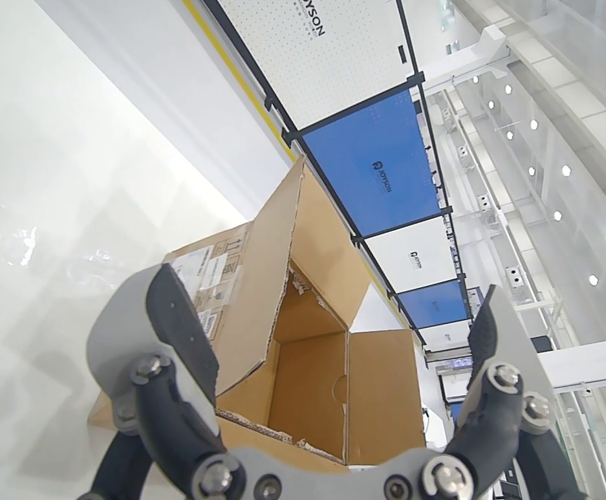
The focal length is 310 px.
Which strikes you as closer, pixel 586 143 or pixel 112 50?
pixel 112 50

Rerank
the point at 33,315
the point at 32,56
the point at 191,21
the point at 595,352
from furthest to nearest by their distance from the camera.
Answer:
the point at 595,352
the point at 191,21
the point at 32,56
the point at 33,315

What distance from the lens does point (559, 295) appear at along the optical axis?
5.458 metres

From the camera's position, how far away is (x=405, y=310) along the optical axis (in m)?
4.433

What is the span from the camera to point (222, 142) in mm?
1840

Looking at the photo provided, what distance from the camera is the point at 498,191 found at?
6.311 m

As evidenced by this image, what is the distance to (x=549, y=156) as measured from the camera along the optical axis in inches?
212.29

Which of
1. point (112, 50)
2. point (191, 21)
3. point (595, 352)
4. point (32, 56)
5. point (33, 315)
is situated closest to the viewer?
point (33, 315)

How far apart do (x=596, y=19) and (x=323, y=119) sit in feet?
16.670

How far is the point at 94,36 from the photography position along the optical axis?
126.1cm

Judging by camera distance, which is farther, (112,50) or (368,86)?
(368,86)

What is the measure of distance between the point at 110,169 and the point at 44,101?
0.096 meters

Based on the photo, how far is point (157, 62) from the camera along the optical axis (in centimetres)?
154.6

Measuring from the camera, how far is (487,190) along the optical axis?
618.9 centimetres

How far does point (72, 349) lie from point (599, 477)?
25.613ft

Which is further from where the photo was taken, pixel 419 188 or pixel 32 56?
pixel 419 188

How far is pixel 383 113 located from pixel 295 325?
231.0 centimetres

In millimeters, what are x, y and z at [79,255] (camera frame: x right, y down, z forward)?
(-252, 7, 366)

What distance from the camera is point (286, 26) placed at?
2072mm

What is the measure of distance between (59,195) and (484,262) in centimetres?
685.0

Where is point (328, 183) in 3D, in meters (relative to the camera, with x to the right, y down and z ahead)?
(0.247, -0.634, 2.989)

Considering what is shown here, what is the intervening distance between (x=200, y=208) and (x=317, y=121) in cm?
221.6

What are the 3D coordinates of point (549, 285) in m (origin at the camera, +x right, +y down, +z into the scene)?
(4.922, 0.696, 5.605)
